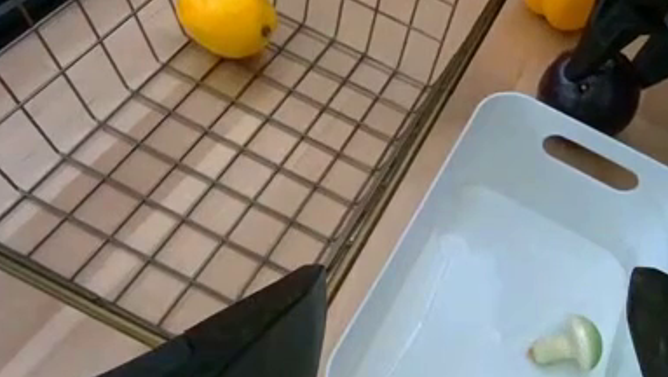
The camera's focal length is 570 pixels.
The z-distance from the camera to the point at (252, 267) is 32 cm.
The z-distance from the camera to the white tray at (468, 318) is 31 cm.
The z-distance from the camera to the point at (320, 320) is 11 cm.
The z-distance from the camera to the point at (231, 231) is 33 cm.
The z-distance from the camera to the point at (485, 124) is 30 cm.
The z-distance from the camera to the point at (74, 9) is 41 cm.
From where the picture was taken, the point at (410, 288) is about 31 cm away.
